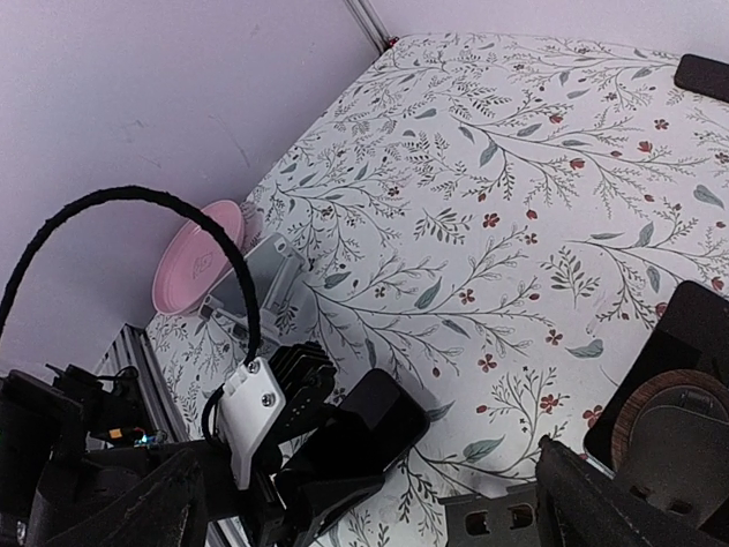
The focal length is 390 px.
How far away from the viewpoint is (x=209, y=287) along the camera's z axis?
0.520 metres

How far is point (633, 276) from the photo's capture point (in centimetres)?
25.3

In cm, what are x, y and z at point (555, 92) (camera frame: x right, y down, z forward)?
(22.3, -21.0, 38.8)

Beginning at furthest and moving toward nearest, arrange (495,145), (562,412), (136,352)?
(136,352) > (495,145) > (562,412)

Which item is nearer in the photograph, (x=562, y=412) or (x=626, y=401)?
(x=626, y=401)

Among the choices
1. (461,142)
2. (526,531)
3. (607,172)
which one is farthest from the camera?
(461,142)

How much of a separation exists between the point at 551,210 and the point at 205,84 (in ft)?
1.792

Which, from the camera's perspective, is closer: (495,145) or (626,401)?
(626,401)

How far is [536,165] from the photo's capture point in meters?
0.352

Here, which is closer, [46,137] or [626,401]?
[626,401]

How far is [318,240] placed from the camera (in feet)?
1.497

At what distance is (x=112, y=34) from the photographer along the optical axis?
424 mm

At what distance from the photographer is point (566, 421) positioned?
0.232m

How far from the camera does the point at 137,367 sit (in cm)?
53.2

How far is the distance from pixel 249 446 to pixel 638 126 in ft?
1.409

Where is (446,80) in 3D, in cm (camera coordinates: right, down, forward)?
(11.6, -27.3, 50.1)

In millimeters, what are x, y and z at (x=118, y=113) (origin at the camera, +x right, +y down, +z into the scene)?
(-377, -244, 486)

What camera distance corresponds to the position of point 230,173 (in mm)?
649

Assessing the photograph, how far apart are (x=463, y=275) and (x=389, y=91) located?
0.363 meters

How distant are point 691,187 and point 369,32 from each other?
647 mm

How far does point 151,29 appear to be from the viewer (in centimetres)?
45.8

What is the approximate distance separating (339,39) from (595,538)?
786 mm

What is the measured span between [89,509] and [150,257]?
22.82 inches
